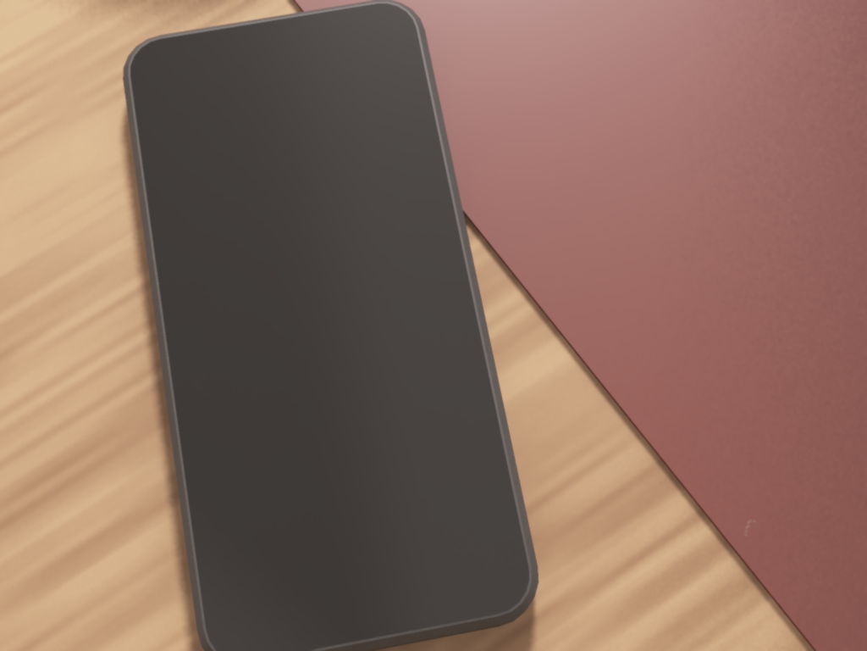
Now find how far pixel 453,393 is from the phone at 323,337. About 3.0cm, straight-line.
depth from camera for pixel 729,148 31.2cm or so.
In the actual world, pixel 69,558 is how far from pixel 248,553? Around 4.0cm, point to point.
